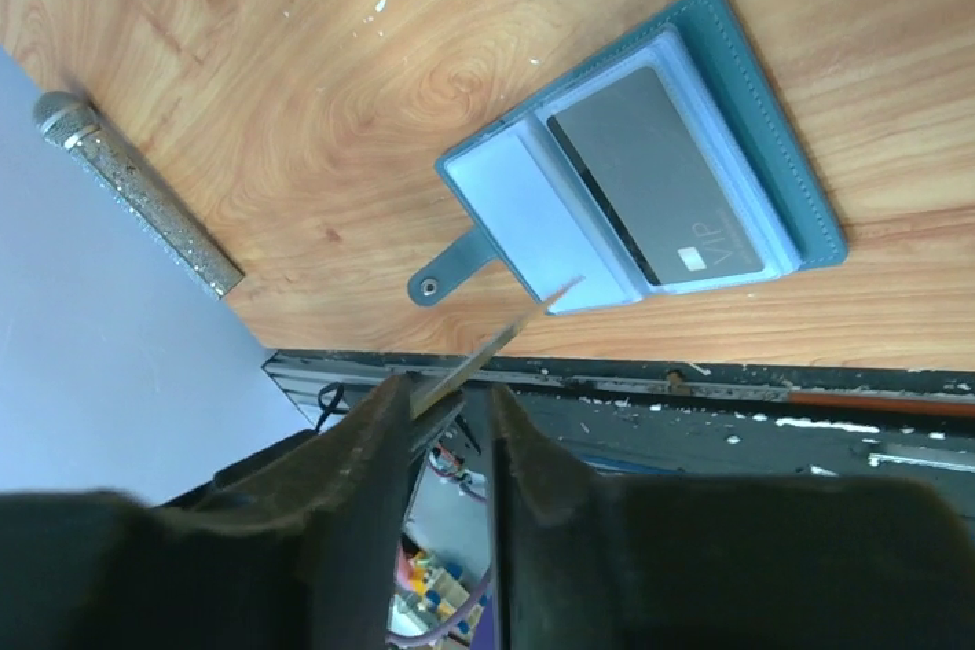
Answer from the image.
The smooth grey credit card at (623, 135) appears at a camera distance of 211 millimeters.
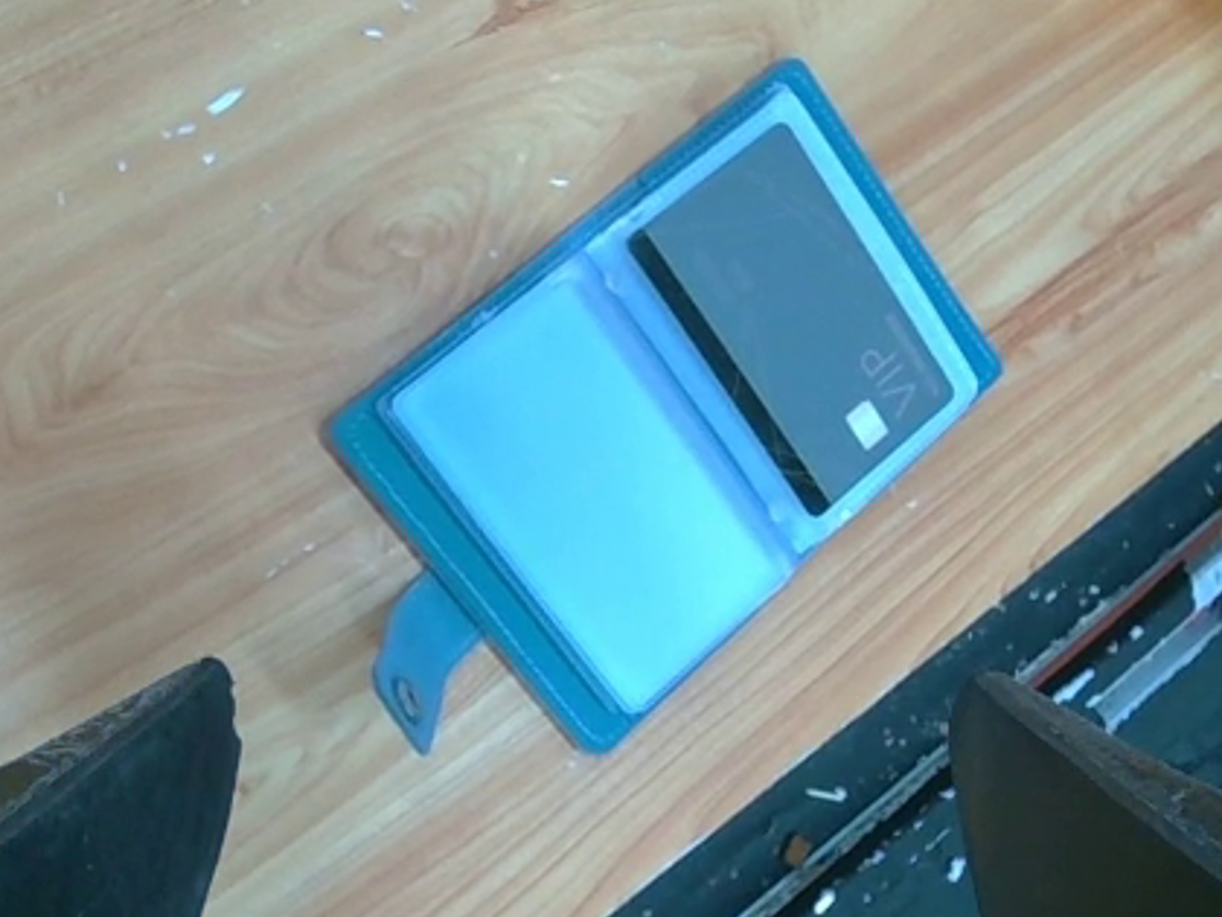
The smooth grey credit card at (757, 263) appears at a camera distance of 312 millimeters.
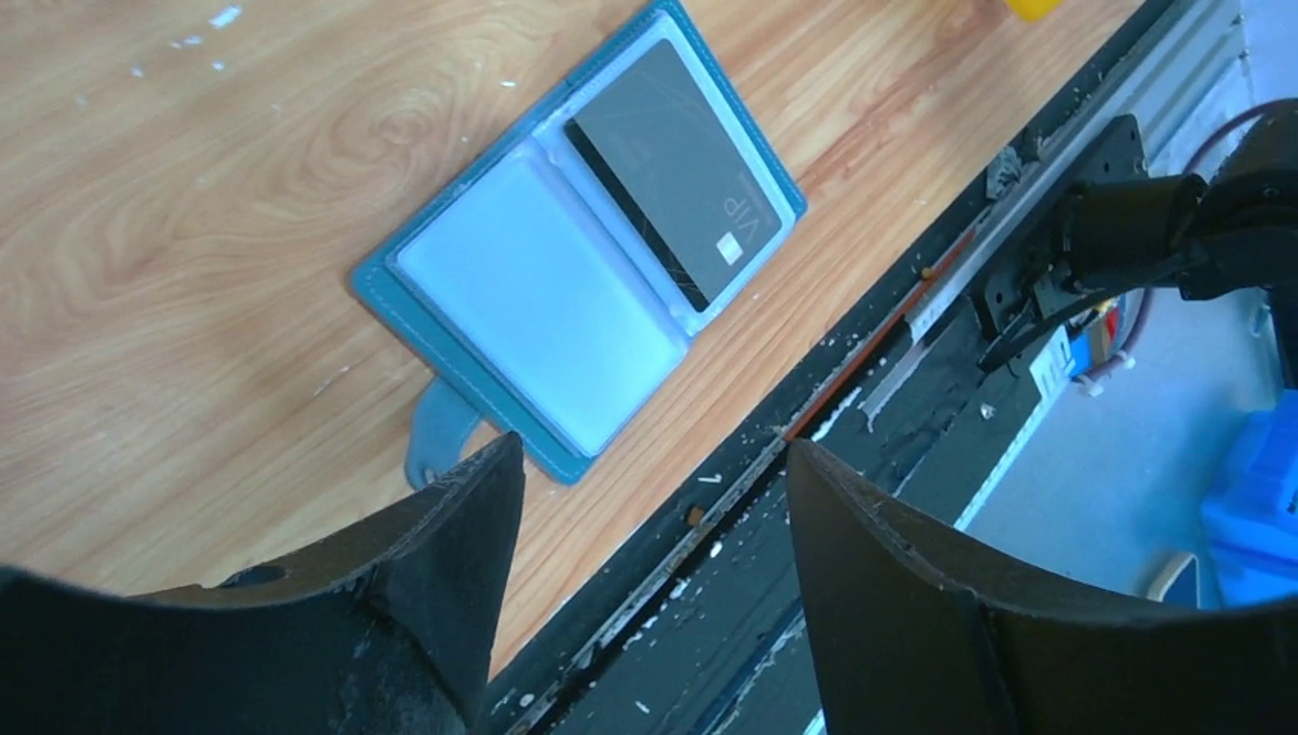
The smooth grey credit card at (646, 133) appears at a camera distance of 233 millimeters.
